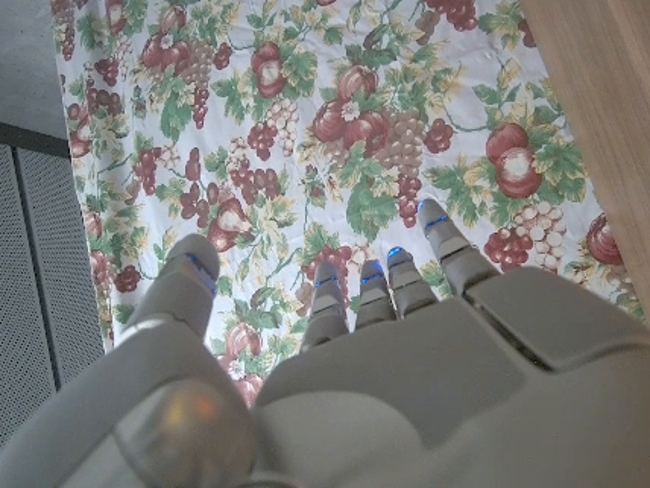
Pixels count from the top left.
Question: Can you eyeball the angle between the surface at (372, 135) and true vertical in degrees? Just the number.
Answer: 1

